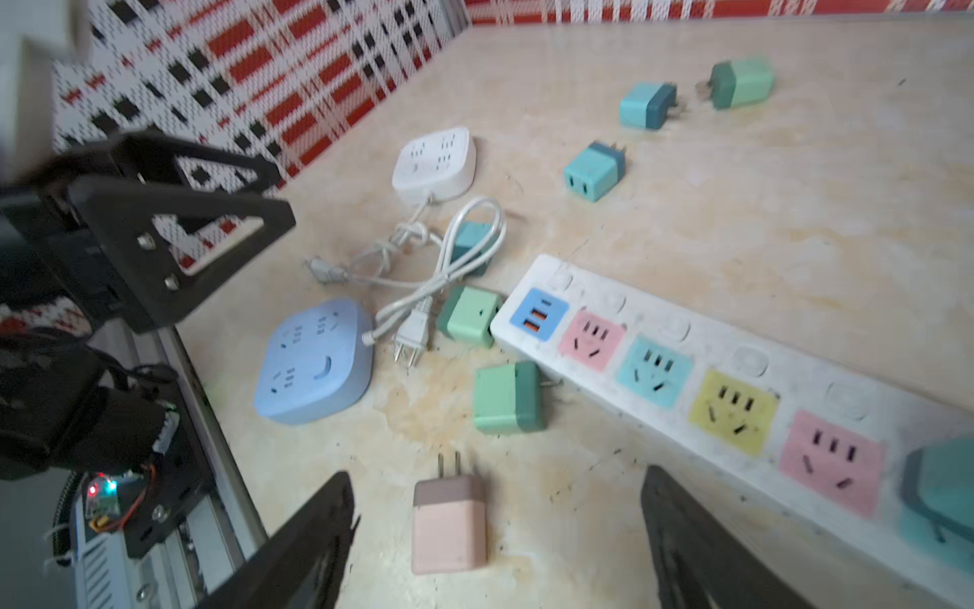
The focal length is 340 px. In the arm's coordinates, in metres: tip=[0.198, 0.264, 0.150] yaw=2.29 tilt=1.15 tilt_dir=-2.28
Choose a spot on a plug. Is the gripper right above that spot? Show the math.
Plug: at (448, 500)
Going straight down, the gripper lands at: (559, 539)
Gap right in the picture ≈ -0.061 m
Gap up in the picture ≈ 0.019 m
Picture right, in the arm's axes = (cos(yaw), sin(yaw)) = (cos(2.29), sin(2.29)) = (-0.659, 0.752)
Picture up, in the arm's axes = (-sin(yaw), cos(yaw)) = (-0.752, -0.659)
Move = gap right × picture right + gap up × picture up = -0.061 × (-0.659, 0.752) + 0.019 × (-0.752, -0.659) = (0.026, -0.058) m
New position = tip + move = (0.198, 0.264) + (0.026, -0.058) = (0.224, 0.206) m
Length of the move = √(0.026² + (-0.058)²) = 0.064 m
Lined up (within 0.02 m)? 0.064 ≥ 0.02, so no
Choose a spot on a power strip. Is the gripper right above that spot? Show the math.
Power strip: at (813, 432)
Going straight down, the gripper lands at: (559, 539)
Gap right in the picture ≈ 0.134 m
Gap up in the picture ≈ 0.035 m
Picture right, in the arm's axes = (cos(yaw), sin(yaw)) = (cos(2.29), sin(2.29)) = (-0.659, 0.752)
Picture up, in the arm's axes = (-sin(yaw), cos(yaw)) = (-0.752, -0.659)
Move = gap right × picture right + gap up × picture up = 0.134 × (-0.659, 0.752) + 0.035 × (-0.752, -0.659) = (-0.115, 0.078) m
New position = tip + move = (0.198, 0.264) + (-0.115, 0.078) = (0.083, 0.342) m
Length of the move = √((-0.115)² + 0.078²) = 0.139 m
Lined up (within 0.02 m)? 0.139 ≥ 0.02, so no
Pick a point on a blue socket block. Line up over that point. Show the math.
Blue socket block: at (596, 170)
Going straight down, the gripper lands at: (559, 539)
Gap right in the picture ≈ 0.074 m
Gap up in the picture ≈ 0.268 m
Picture right, in the arm's axes = (cos(yaw), sin(yaw)) = (cos(2.29), sin(2.29)) = (-0.659, 0.752)
Picture up, in the arm's axes = (-sin(yaw), cos(yaw)) = (-0.752, -0.659)
Move = gap right × picture right + gap up × picture up = 0.074 × (-0.659, 0.752) + 0.268 × (-0.752, -0.659) = (-0.250, -0.121) m
New position = tip + move = (0.198, 0.264) + (-0.250, -0.121) = (-0.052, 0.143) m
Length of the move = √((-0.250)² + (-0.121)²) = 0.278 m
Already lined up (within 0.02 m)? 0.278 ≥ 0.02, so no
